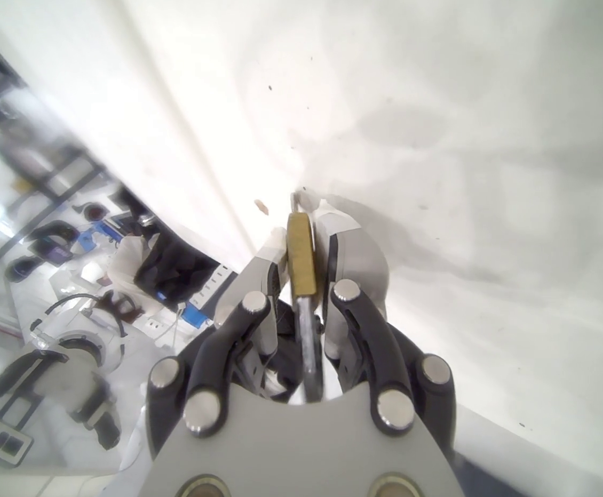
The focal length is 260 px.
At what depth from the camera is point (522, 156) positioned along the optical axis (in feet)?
0.174

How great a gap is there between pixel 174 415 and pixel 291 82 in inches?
3.81

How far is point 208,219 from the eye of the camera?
27.8 centimetres

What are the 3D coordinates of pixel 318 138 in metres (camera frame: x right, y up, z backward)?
(0.006, 0.038, -0.087)

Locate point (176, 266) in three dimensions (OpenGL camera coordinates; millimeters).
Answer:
(-747, -109, -1537)

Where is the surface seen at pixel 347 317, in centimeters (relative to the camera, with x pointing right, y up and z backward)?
(1.3, -2.0, -7.6)

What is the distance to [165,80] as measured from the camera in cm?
11.3

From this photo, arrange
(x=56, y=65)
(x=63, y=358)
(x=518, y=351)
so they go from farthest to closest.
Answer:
(x=63, y=358) > (x=56, y=65) > (x=518, y=351)

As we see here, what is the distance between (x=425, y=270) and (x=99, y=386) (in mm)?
364

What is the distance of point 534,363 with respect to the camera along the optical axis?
0.117 meters

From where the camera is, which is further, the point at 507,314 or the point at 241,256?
the point at 241,256

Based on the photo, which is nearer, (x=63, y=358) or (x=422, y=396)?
(x=422, y=396)

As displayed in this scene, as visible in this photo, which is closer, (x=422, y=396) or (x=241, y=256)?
(x=422, y=396)

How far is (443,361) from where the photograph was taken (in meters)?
0.072

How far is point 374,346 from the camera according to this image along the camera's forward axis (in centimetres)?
6.7

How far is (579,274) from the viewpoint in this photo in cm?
6.6

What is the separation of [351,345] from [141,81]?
0.161m

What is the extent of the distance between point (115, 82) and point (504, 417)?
38.5 cm

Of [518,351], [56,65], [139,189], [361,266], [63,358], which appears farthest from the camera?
[139,189]

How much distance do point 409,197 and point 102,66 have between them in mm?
184

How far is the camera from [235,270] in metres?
0.467

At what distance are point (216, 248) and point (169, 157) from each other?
0.725ft

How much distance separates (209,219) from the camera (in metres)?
0.276
